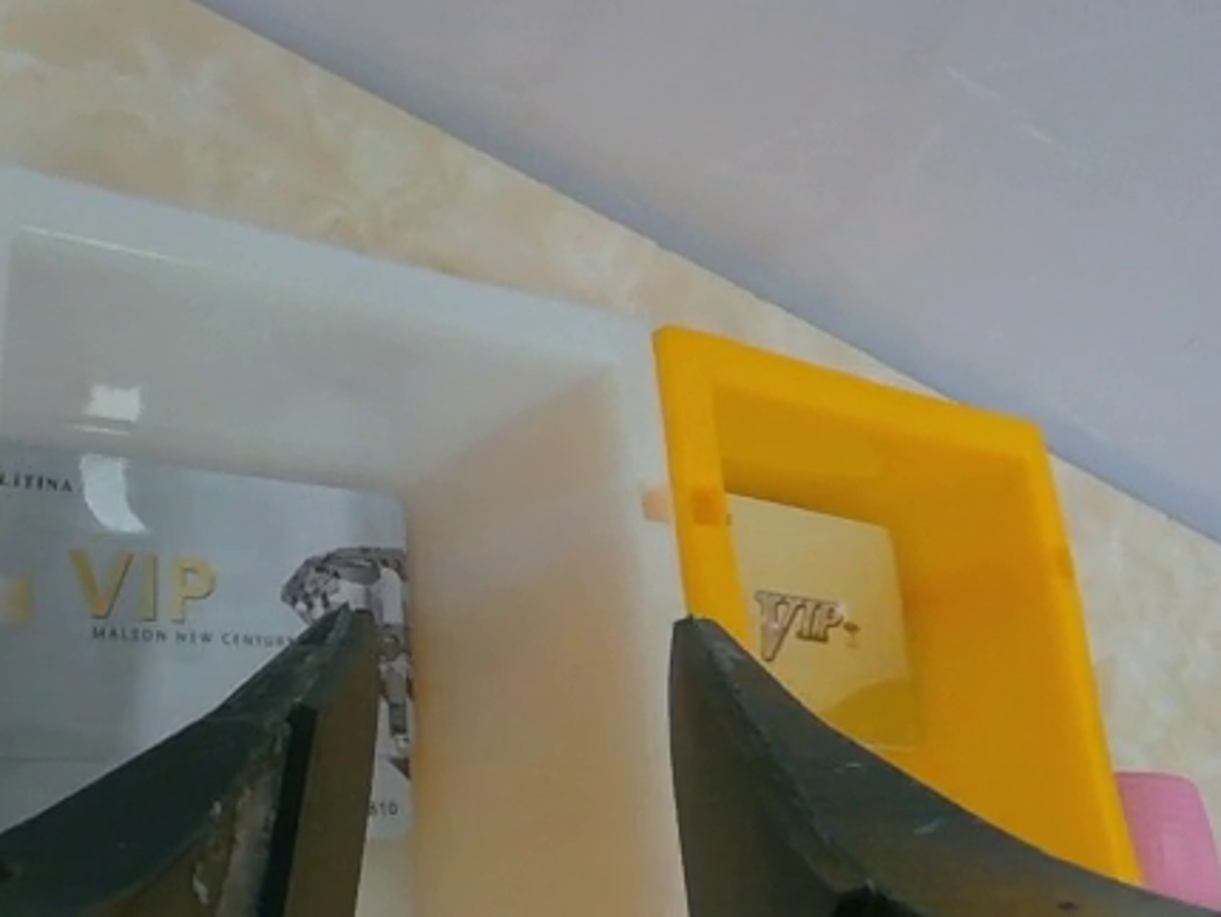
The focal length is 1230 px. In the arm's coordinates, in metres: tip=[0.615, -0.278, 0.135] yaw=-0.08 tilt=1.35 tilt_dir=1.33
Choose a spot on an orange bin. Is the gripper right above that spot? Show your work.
Orange bin: pixel (873, 549)
Going straight down, the gripper lands at: (185, 788)
Gap right in the picture ≈ 0.144 m
Gap up in the picture ≈ 0.065 m
Picture right, in the arm's axes = (cos(yaw), sin(yaw)) = (cos(-0.08), sin(-0.08)) = (0.997, -0.080)
Picture up, in the arm's axes = (-sin(yaw), cos(yaw)) = (0.080, 0.997)
Move = gap right × picture right + gap up × picture up = 0.144 × (0.997, -0.080) + 0.065 × (0.080, 0.997) = (0.149, 0.053) m
New position = tip + move = (0.615, -0.278) + (0.149, 0.053) = (0.764, -0.225) m
Length of the move = √(0.149² + 0.053²) = 0.158 m
Lined up (within 0.02 m)? 0.158 ≥ 0.02, so no
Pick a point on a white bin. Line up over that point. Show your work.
White bin: pixel (129, 327)
Going straight down, the gripper lands at: (185, 788)
Gap right in the picture ≈ -0.039 m
Gap up in the picture ≈ 0.054 m
Picture right, in the arm's axes = (cos(yaw), sin(yaw)) = (cos(-0.08), sin(-0.08)) = (0.997, -0.080)
Picture up, in the arm's axes = (-sin(yaw), cos(yaw)) = (0.080, 0.997)
Move = gap right × picture right + gap up × picture up = -0.039 × (0.997, -0.080) + 0.054 × (0.080, 0.997) = (-0.035, 0.057) m
New position = tip + move = (0.615, -0.278) + (-0.035, 0.057) = (0.580, -0.221) m
Length of the move = √((-0.035)² + 0.057²) = 0.067 m
Lined up before moving (within 0.02 m)? 0.067 ≥ 0.02, so no
